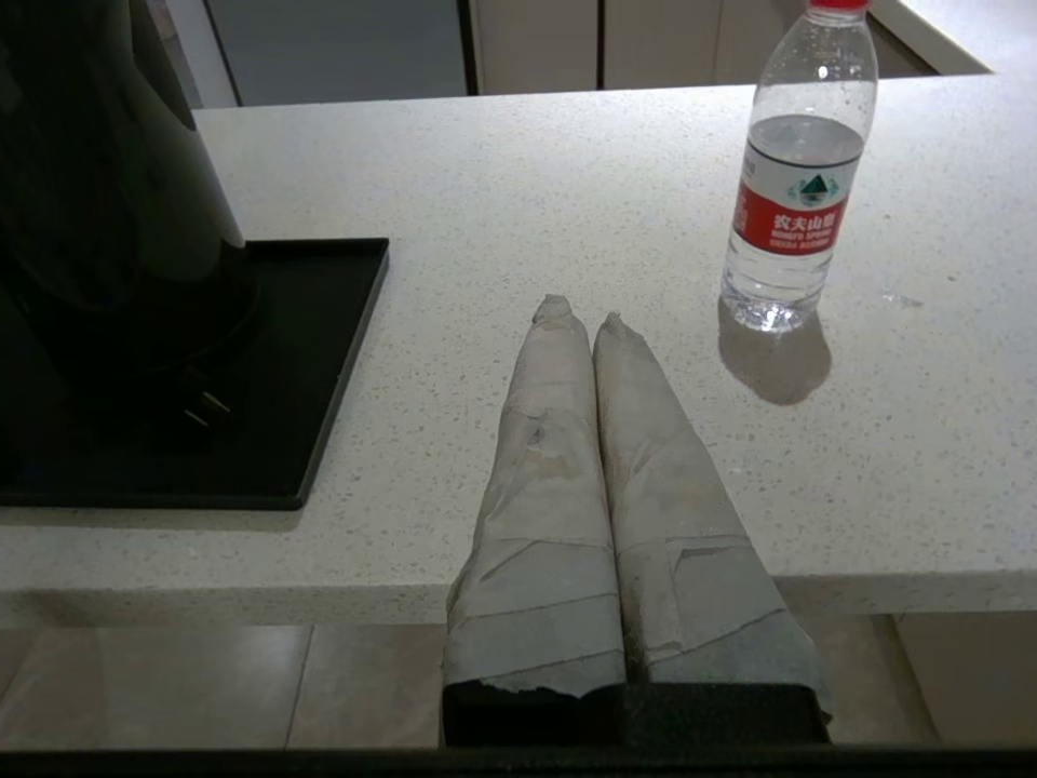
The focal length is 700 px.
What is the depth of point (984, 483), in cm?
35.1
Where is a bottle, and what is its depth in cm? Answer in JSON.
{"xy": [817, 84], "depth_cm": 33.9}
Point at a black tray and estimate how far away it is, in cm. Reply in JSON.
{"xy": [21, 450], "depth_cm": 39.5}
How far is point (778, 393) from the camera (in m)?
0.40
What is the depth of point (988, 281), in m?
0.46
